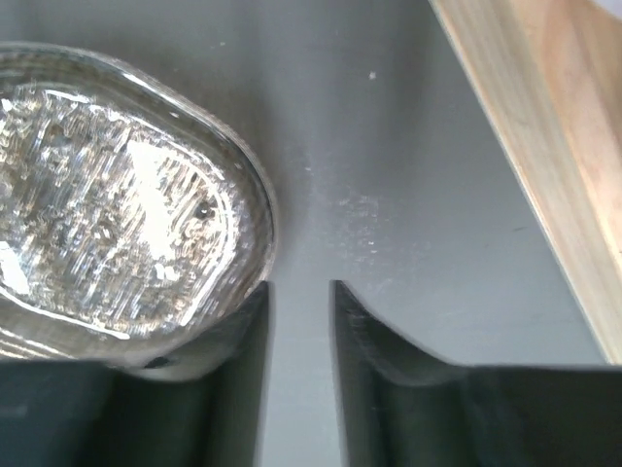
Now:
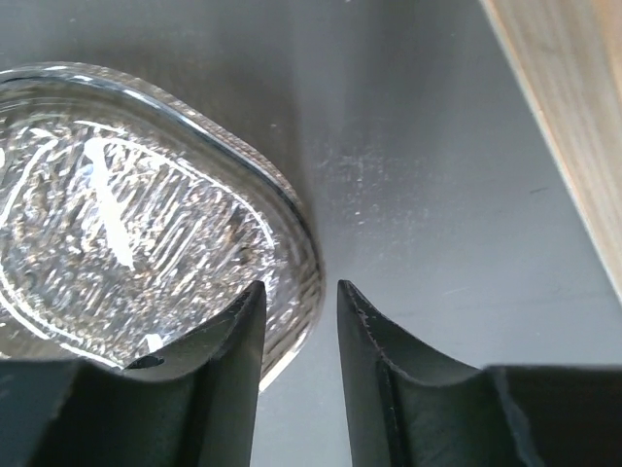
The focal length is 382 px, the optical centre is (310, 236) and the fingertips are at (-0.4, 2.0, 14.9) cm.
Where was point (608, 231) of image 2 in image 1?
[577, 263]
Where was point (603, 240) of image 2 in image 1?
[573, 272]
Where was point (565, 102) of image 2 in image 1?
[536, 161]
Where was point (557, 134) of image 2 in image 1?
[532, 185]
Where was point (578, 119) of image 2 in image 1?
[547, 173]
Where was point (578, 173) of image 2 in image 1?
[550, 216]
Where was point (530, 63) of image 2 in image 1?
[509, 130]
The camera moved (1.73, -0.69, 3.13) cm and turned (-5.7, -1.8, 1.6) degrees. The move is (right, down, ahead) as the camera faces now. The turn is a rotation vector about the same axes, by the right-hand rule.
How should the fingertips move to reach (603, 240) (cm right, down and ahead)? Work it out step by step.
In image 1: (573, 272)
Lens distortion: small
With the camera's turn undone = (573, 272) rotated by (5.7, 1.8, -1.6) degrees = (591, 227)
Parallax in y = 227 - 240 = -13 px
Pixels from centre = 227 - 236 = -9 px
Depth = (focal length · move down - pixels from centre · move ahead) / parallax = (382 · (-0.69) - (-9) · 3.13) / (-13) = (-263.58 - (-28.17)) / (-13) = -235.41 / (-13) = 18.1 cm
Right of the camera = (x - centre x) · depth / focal length = (603 - 310) · 18.1 / 382 = 13.9 cm
Down from the camera = (y - centre y) · depth / focal length = (240 - 236) · 18.1 / 382 = 0.2 cm
From the fingertips = (right, down, depth) - fingertips = (13.9, 0.2, 18.1) - (-0.4, 2.0, 14.9) = (14.3, -1.8, 3.2) cm
Would the fingertips close on that exact spot? no
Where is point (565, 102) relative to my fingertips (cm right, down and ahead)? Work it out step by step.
In image 1: (536, 161)
Lens distortion: small
With the camera's turn undone = (536, 161) rotated by (5.7, 1.8, -1.6) degrees = (556, 112)
Parallax in y = 112 - 102 = 10 px
Pixels from centre = 112 - 236 = -124 px
Depth = (focal length · move down - pixels from centre · move ahead) / parallax = (382 · (-0.69) - (-124) · 3.13) / 10 = (-263.58 - (-388.12)) / 10 = 124.54 / 10 = 12.5 cm
Right of the camera = (x - centre x) · depth / focal length = (565 - 310) · 12.5 / 382 = 8.3 cm
Down from the camera = (y - centre y) · depth / focal length = (102 - 236) · 12.5 / 382 = -4.4 cm
From the fingertips = (right, down, depth) - fingertips = (8.3, -4.4, 12.5) - (-0.4, 2.0, 14.9) = (8.7, -6.4, -2.4) cm
Would the fingertips close on that exact spot? no
